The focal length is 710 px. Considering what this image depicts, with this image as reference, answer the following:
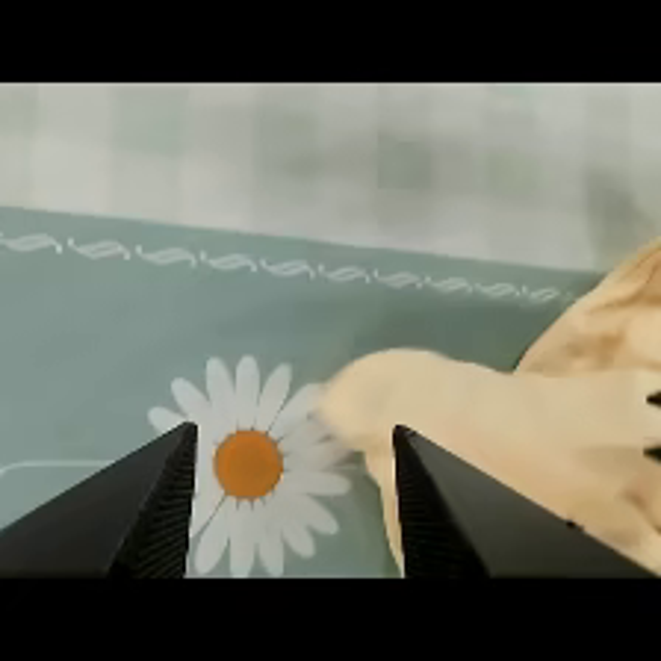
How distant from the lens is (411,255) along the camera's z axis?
42.9 centimetres

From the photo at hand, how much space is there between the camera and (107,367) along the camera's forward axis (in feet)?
1.19

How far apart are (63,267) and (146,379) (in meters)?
0.07

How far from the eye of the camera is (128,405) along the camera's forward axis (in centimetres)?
36.2

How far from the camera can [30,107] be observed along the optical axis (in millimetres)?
370

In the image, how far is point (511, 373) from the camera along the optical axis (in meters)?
0.44

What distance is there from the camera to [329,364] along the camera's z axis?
1.315 feet

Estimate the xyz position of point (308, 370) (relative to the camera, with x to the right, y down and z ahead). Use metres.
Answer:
(0.000, 0.016, 0.397)

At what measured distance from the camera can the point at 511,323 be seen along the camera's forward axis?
44.3 cm

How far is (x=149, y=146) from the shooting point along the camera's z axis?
0.39 m

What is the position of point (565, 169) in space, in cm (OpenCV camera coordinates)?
(17.2, -11.6, 47.4)

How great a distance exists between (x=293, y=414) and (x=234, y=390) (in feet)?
0.12

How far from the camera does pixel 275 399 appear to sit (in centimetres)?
38.8

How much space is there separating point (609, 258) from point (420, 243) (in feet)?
0.46

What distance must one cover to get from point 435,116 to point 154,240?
197mm

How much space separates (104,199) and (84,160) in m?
0.02

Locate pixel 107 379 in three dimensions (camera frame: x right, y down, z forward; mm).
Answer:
(-102, 19, 361)

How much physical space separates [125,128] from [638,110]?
35.6cm
